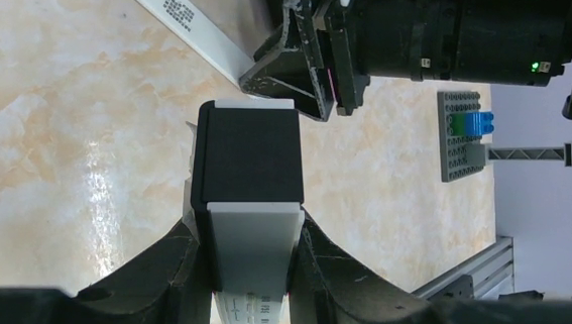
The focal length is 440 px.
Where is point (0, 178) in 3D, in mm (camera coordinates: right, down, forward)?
(-159, 9, 229)

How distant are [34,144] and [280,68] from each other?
16.7cm

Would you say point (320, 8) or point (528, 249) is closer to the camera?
point (320, 8)

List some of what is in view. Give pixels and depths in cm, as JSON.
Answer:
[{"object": "remote control", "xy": [248, 153], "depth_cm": 9.5}]

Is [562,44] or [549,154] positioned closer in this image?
[562,44]

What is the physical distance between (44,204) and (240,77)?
6.92 inches

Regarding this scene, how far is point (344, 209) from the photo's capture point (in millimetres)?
468

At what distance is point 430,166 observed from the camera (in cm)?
61.5

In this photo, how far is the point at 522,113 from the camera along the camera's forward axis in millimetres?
821

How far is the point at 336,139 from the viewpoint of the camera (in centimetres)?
45.8

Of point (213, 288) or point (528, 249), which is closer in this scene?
point (213, 288)

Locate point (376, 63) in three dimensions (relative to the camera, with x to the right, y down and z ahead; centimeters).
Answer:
(5.5, -6.1, 27.2)

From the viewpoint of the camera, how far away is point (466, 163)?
67.3 centimetres

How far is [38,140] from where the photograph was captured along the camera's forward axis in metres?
0.244

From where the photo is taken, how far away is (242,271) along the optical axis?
11.1cm

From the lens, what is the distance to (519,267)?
33.74 inches

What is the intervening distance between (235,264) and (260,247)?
0.035 feet

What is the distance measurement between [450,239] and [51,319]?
0.688 m
